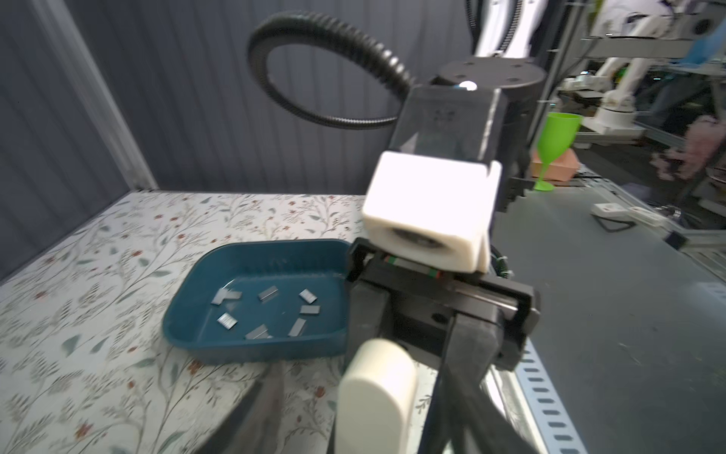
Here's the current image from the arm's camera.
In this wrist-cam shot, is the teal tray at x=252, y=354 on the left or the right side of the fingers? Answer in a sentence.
In this image, the teal tray at x=252, y=354 sits on the gripper's left.
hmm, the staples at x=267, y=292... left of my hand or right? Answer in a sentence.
To center on the staples at x=267, y=292, the arm must translate left.
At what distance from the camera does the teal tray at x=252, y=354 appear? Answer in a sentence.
Relative to the camera, the teal tray at x=252, y=354 sits at a depth of 300 millimeters.
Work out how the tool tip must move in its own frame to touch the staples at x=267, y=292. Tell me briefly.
You'd move 148 millimeters left, 180 millimeters down and 257 millimeters forward.
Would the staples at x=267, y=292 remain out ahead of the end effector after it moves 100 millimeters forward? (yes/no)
yes
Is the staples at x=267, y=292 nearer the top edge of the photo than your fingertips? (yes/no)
Yes.
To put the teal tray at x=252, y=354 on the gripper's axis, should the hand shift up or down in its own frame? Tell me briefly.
Move down.
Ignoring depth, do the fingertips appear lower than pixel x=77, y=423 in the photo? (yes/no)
No.
